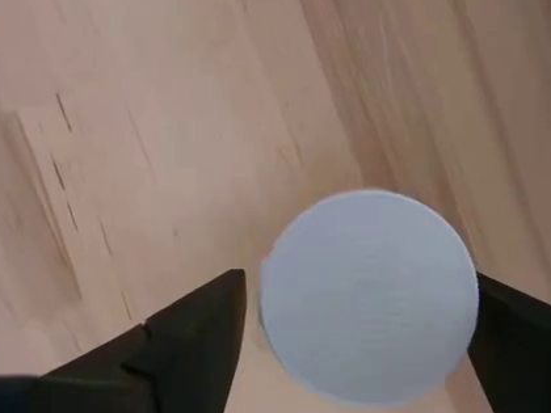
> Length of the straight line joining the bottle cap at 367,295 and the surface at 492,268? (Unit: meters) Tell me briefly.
The bottle cap at 367,295 and the surface at 492,268 are 0.085m apart.
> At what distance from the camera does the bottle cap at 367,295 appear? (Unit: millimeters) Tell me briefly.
The bottle cap at 367,295 lies at roughly 85mm from the camera.
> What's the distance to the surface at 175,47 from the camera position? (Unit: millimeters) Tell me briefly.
From the lens, the surface at 175,47 is about 154mm away.
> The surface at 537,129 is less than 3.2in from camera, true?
no
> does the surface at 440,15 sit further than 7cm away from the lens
yes
